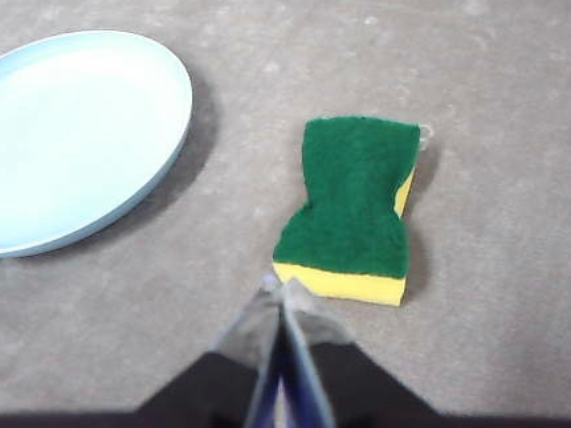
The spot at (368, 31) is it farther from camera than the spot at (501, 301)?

Yes

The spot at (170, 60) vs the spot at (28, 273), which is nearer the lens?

The spot at (28, 273)

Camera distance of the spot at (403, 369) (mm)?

~289 millimeters

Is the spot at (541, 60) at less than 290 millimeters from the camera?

No

